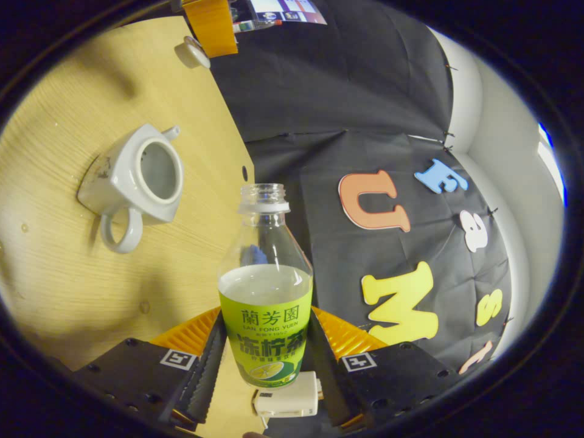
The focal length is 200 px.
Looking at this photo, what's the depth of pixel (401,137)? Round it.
0.77 metres from the camera.

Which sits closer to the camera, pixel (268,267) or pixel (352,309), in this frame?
Pixel (268,267) is in front.

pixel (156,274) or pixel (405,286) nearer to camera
Closer: pixel (156,274)

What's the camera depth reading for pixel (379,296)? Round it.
About 0.59 metres.

